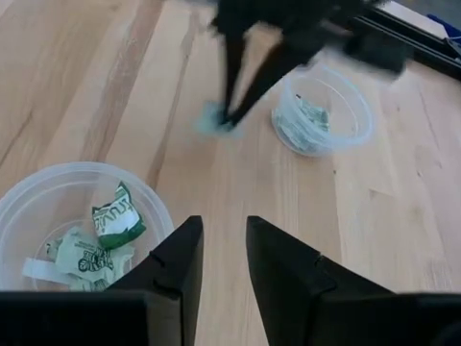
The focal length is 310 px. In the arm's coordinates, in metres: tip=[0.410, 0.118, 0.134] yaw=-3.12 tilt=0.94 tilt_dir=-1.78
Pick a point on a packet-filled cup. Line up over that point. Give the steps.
Packet-filled cup: at (76, 239)
Spot straight below the gripper: (150, 297)
Gap right in the picture ~ -0.056 m
Gap up in the picture ~ 0.029 m
Picture right, in the arm's axes = (cos(yaw), sin(yaw)) = (cos(-3.12), sin(-3.12)) = (-1.000, -0.022)
Picture up, in the arm's axes = (-sin(yaw), cos(yaw)) = (0.022, -1.000)
Move = gap right * picture right + gap up * picture up = -0.056 * (-1.000, -0.022) + 0.029 * (0.022, -1.000) = (0.057, -0.028) m
New position = tip + move = (0.410, 0.118) + (0.057, -0.028) = (0.467, 0.090) m
Distance to move = sqrt(0.057**2 + (-0.028)**2) = 0.064 m
Lined up already (within 0.02 m)? 0.064 >= 0.02, so no
